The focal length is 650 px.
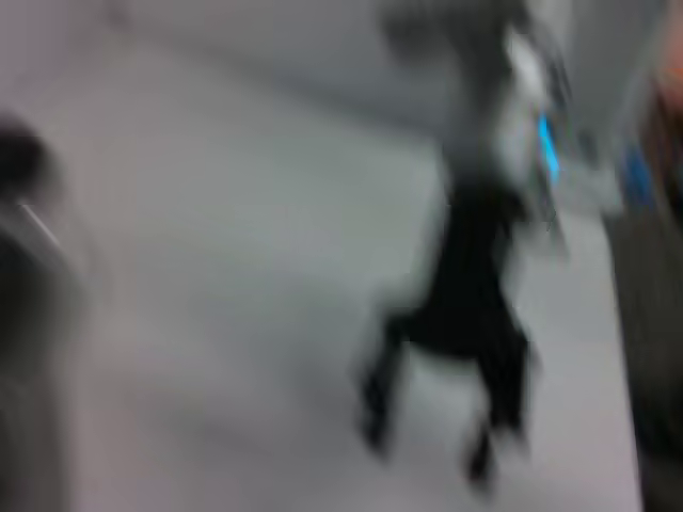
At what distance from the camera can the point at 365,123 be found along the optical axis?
0.79 meters

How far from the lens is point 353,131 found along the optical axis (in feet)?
2.55

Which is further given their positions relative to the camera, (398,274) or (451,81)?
(451,81)

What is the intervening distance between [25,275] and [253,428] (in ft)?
0.73

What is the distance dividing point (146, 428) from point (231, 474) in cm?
6.4

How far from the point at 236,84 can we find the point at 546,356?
0.48 meters

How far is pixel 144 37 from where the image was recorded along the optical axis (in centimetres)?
77.7

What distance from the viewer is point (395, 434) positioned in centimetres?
46.7

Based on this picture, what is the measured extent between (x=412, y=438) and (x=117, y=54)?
0.57 metres

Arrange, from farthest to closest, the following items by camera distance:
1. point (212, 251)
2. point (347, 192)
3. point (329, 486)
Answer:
point (347, 192)
point (212, 251)
point (329, 486)

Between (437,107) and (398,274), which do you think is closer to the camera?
(398,274)

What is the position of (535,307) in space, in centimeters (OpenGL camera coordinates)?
(18.8, -4.5, -61.1)

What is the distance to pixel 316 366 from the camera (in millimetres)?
498

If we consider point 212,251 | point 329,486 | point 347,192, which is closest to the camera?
point 329,486

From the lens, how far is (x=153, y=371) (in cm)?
46.3

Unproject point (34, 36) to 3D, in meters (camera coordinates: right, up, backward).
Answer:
(-0.278, 0.208, -0.611)

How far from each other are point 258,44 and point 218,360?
42.4 cm

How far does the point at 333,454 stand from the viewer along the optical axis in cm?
44.4

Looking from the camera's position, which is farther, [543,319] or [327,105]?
[327,105]

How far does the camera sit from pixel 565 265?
67.3 centimetres

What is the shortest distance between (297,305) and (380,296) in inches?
3.09

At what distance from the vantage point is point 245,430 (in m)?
0.44

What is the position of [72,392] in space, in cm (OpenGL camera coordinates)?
(-17.4, -8.8, -43.7)
